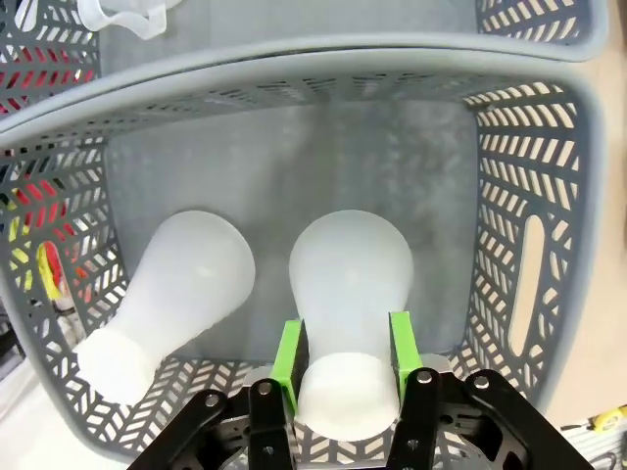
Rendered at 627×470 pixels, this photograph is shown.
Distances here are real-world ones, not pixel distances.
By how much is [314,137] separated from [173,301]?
13.6cm

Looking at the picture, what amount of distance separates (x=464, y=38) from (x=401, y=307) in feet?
0.412

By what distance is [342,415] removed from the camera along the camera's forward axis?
109 millimetres

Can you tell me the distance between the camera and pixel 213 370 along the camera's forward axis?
0.285m

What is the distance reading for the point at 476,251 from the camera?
0.243 m

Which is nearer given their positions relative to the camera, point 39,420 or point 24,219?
point 24,219

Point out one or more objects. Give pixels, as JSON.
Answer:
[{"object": "grey mesh basket", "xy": [549, 196]}]

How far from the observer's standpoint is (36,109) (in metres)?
0.112

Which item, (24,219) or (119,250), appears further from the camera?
(119,250)

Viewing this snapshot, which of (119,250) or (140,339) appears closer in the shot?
(140,339)

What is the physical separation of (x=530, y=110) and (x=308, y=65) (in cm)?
11.3

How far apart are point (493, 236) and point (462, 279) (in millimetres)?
52

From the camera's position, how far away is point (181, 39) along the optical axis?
210 millimetres

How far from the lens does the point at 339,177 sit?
237mm

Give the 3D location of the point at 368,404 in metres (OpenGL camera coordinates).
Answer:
(0.018, -0.055, -0.109)

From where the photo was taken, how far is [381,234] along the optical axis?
0.218m

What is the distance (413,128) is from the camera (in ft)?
0.727

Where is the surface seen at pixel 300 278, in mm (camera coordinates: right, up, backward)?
(-9, -22, -201)
